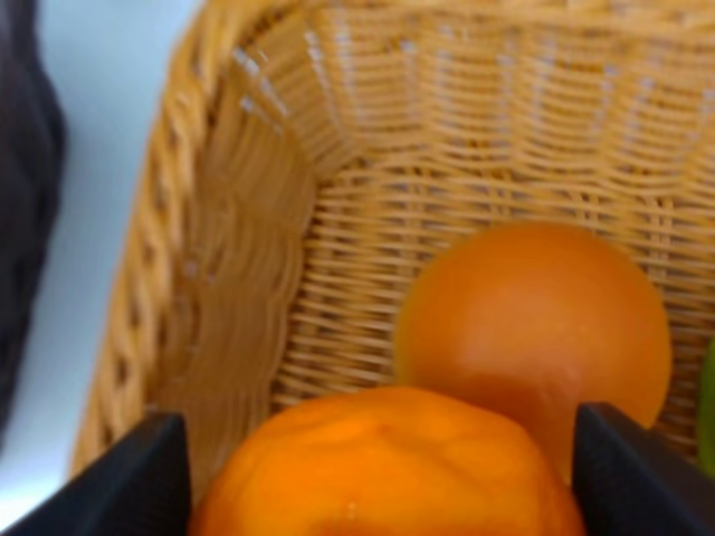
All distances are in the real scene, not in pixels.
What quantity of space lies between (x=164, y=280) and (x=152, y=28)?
0.125m

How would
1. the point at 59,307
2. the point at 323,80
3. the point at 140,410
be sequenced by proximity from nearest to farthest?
the point at 140,410, the point at 323,80, the point at 59,307

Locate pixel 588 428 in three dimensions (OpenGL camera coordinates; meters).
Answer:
(0.038, -0.027, -0.115)

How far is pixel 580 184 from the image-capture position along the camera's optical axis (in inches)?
8.00

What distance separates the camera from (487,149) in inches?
7.95

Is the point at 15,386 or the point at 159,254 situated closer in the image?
the point at 159,254

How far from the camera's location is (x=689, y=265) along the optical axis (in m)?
0.197

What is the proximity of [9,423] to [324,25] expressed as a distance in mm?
161

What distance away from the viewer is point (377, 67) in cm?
18.4

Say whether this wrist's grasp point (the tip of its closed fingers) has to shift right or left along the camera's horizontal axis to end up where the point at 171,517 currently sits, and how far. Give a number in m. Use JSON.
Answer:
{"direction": "left", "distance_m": 0.030}

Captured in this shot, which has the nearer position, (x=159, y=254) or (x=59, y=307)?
(x=159, y=254)

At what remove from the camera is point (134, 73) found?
0.238 meters

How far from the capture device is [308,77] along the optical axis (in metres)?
0.184

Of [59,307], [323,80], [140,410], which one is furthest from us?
[59,307]

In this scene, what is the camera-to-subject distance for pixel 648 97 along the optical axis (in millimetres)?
179

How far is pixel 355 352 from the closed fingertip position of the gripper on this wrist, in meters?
0.086

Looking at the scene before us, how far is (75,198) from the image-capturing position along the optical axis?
233 millimetres

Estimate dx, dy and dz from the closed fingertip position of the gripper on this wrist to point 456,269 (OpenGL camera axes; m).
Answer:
(0.022, 0.030, -0.049)

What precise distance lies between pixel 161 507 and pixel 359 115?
0.431 feet

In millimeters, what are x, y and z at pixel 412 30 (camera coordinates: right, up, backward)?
(14, 62, -176)

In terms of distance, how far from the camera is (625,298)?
6.33 inches

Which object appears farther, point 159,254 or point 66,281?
point 66,281

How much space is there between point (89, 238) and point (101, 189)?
0.017 meters

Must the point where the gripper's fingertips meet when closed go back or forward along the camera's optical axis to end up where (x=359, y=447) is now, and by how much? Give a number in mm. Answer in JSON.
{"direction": "back", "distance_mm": 23}

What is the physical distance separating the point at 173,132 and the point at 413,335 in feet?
0.247

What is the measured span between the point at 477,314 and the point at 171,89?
0.293ft

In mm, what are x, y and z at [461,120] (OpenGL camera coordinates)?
(29, 43, -196)
